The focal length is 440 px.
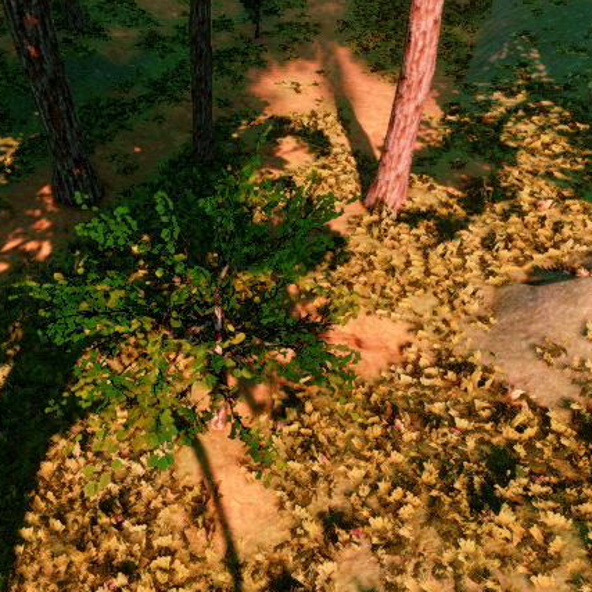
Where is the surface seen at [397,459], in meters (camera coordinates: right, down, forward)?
(1.59, 2.64, 7.50)

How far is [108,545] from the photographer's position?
22.4 ft

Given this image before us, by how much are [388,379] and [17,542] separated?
7067 mm

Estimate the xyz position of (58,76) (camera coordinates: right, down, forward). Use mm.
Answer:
(-5678, -5239, 9882)

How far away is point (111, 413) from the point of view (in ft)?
13.6

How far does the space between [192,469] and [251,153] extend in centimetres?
1052

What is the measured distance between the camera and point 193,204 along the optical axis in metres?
12.7

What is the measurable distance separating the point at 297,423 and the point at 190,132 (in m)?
11.4

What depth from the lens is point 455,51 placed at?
65.8 feet

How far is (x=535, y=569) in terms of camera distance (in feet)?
19.9

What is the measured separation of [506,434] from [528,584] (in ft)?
7.99

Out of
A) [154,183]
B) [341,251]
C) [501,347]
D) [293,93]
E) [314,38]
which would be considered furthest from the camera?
[314,38]

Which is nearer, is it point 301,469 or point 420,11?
point 301,469

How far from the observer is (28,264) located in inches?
418

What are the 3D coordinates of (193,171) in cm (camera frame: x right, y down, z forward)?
(-322, -387, 1334)

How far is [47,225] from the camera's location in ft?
37.7

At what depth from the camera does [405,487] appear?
7121 millimetres

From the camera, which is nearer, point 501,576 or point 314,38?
point 501,576

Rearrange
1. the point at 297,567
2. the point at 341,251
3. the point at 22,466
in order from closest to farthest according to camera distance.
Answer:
the point at 297,567 < the point at 22,466 < the point at 341,251

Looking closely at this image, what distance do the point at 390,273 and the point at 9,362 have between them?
8722 millimetres

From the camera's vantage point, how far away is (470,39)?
814 inches

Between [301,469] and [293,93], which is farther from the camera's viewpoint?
[293,93]

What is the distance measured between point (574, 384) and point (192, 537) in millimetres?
6976
